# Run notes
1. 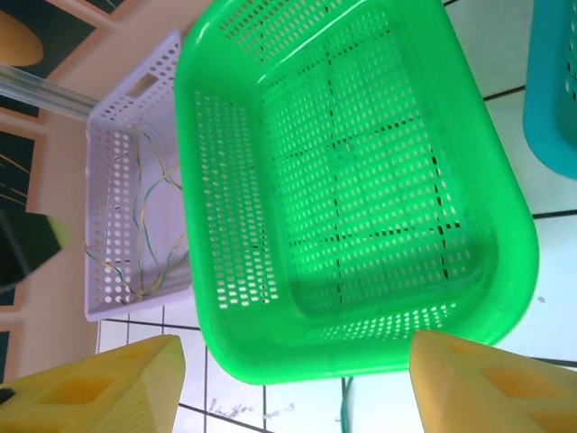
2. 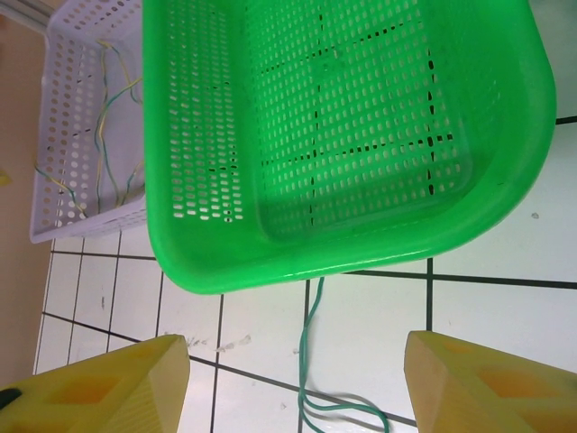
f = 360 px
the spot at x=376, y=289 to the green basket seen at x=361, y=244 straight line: 4.1 inches.
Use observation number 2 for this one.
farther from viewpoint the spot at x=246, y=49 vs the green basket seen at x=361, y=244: The spot at x=246, y=49.
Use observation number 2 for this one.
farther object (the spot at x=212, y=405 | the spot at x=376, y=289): The spot at x=212, y=405.
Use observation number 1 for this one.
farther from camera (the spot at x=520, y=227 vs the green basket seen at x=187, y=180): The green basket seen at x=187, y=180.
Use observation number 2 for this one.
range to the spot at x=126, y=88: 20.2 inches.
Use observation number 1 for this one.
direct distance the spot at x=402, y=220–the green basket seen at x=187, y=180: 8.3 inches.
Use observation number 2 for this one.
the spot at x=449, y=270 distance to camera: 9.5 inches.
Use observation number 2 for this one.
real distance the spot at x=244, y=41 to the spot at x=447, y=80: 8.9 inches.
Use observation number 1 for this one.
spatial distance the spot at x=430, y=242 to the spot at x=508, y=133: 4.0 inches.
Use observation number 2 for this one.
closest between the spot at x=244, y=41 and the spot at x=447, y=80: The spot at x=447, y=80.
